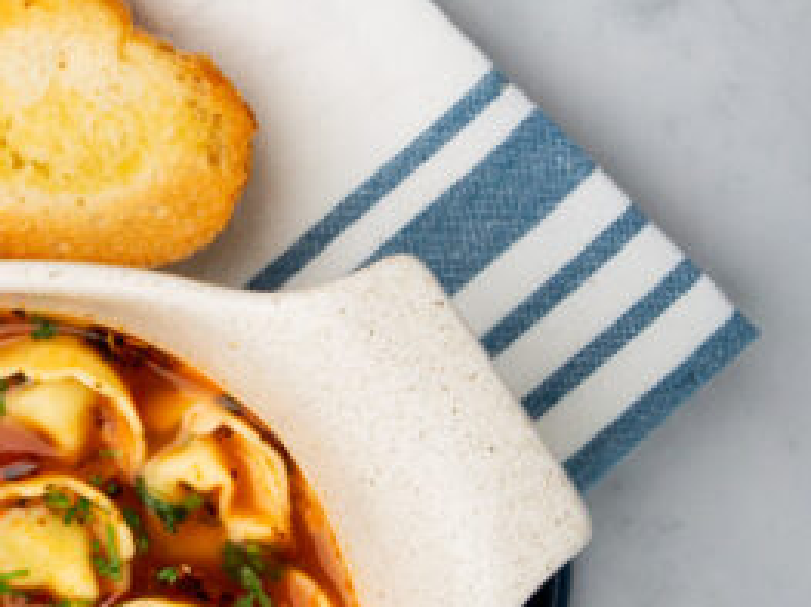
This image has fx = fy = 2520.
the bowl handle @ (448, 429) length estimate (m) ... 0.054
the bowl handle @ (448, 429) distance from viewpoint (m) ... 0.377
